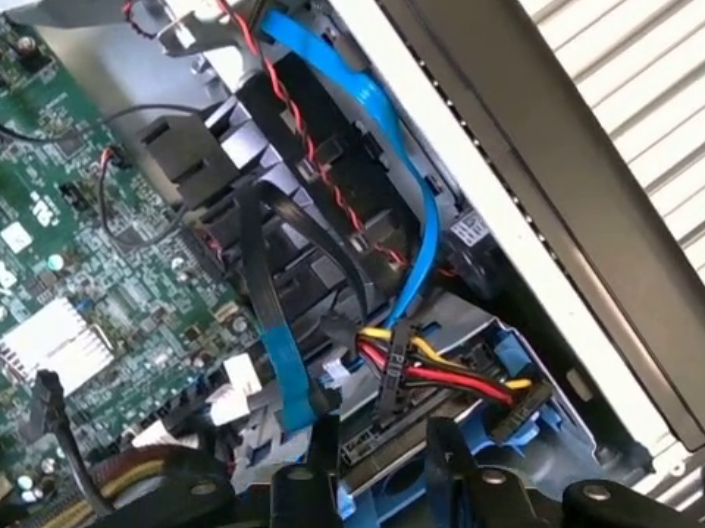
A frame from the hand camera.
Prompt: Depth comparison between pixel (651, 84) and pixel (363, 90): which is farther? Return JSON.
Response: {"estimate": "pixel (651, 84)"}

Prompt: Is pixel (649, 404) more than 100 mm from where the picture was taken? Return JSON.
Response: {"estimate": true}

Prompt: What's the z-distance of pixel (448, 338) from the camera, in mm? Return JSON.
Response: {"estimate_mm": 196}

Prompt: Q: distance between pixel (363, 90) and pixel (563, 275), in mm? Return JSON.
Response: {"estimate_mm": 80}

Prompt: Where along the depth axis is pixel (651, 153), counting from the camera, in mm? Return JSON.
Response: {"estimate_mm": 355}

